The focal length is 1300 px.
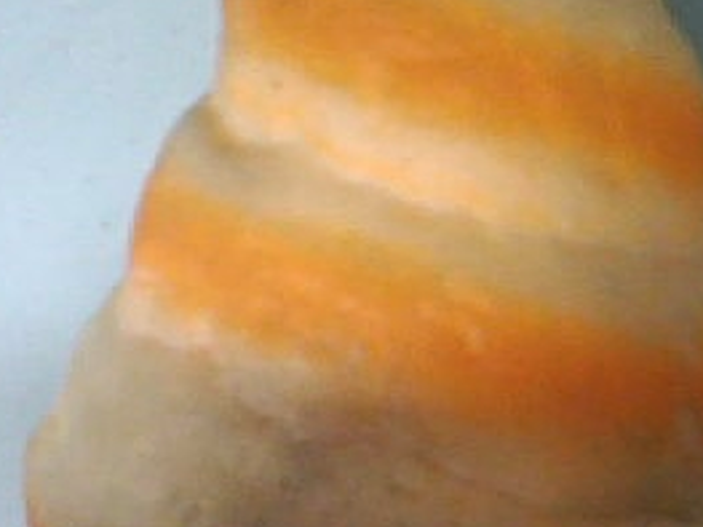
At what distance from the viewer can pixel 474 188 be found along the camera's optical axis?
11.0 centimetres

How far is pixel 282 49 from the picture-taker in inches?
4.56

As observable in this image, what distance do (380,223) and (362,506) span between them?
0.02 m

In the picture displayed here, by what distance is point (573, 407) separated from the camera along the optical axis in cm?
10.6

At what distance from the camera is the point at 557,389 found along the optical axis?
0.348 ft

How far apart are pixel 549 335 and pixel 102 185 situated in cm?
7.0

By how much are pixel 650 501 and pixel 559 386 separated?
13mm

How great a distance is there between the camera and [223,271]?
0.370ft

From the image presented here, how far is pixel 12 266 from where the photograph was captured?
0.521ft

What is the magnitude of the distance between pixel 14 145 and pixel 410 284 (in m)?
0.07

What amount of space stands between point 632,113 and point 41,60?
0.07m

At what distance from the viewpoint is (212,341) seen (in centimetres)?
11.3

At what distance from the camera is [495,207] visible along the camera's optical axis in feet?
0.36

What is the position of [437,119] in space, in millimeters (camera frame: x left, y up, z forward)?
(-7, 12, 110)

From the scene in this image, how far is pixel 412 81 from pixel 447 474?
0.108 ft

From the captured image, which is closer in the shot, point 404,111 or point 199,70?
point 404,111

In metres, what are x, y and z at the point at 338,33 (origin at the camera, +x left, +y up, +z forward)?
(0.001, 0.020, 0.114)

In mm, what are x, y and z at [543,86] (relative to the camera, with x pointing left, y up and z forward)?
(-16, 15, 110)

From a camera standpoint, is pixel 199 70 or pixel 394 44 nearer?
pixel 394 44

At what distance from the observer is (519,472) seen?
0.11 meters
